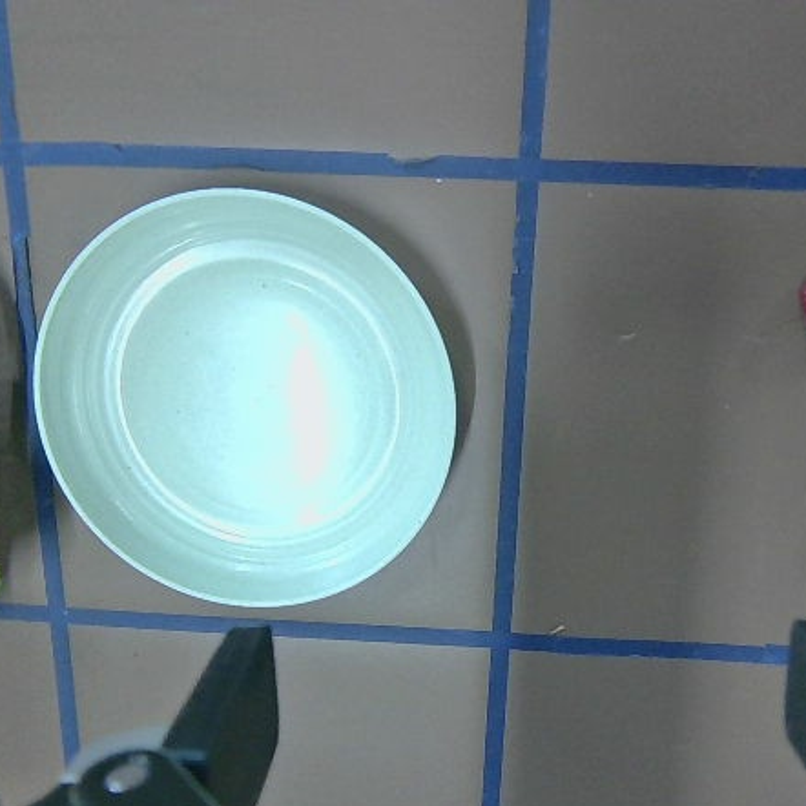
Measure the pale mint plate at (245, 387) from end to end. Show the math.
True span ≈ 19.3 cm
Edge pixels: (35, 398), (453, 398)
Span in pixels = 453 − 35 = 418 px
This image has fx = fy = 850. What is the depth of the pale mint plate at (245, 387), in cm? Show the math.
Distance = focal length × true span ÷ span in pixels = 850 × 19.3 ÷ 418 = 39.2 cm
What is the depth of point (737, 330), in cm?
39.6
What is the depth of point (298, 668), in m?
0.457
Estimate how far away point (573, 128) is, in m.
0.375
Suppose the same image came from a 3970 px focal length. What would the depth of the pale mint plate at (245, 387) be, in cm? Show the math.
Distance = focal length × true span ÷ span in pixels = 3970 × 19.3 ÷ 418 = 183.3 cm
